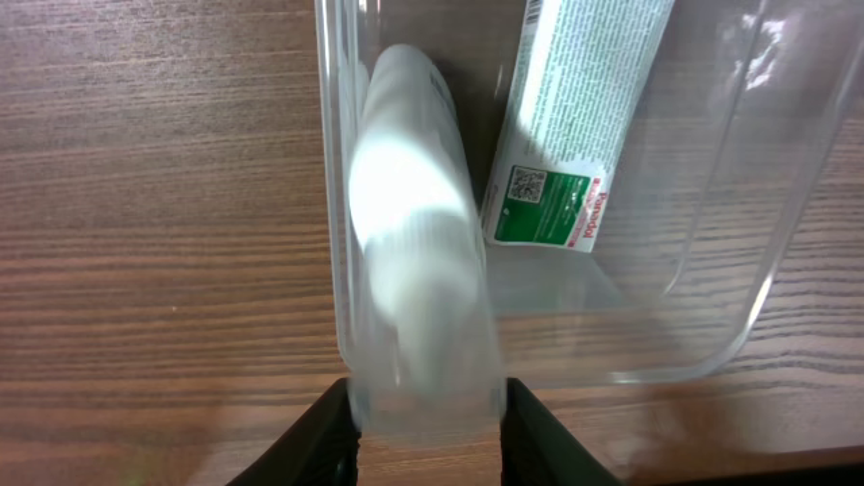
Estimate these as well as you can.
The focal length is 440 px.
L/R offset from the fingertips to the container @ (635,312)	12cm to the right.
remaining fingertip advance to the container @ (635,312)	14cm.
